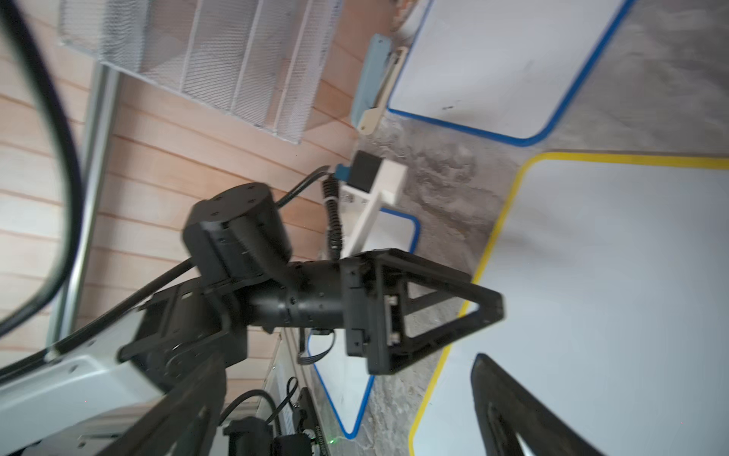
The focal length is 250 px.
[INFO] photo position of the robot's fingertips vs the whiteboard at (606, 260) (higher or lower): lower
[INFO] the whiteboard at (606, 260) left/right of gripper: right
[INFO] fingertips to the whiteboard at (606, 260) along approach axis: 8.0 cm
